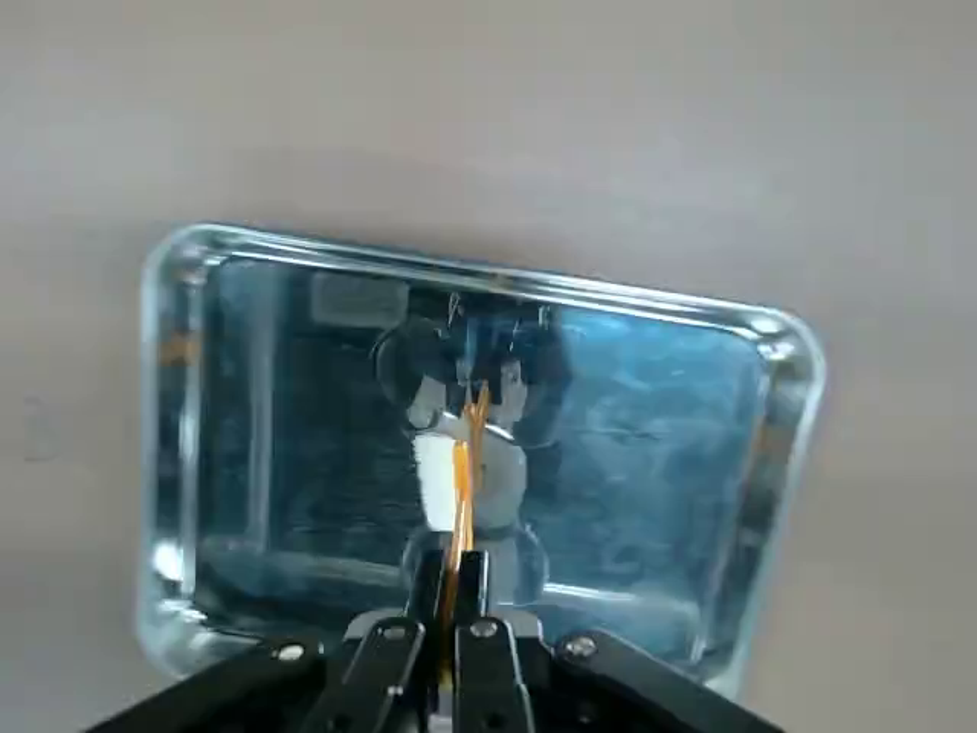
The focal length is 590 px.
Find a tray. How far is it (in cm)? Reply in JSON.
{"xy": [310, 365], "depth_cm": 25.5}
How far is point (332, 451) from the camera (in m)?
0.26
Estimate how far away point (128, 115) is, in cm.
23.8
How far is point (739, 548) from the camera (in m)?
0.26
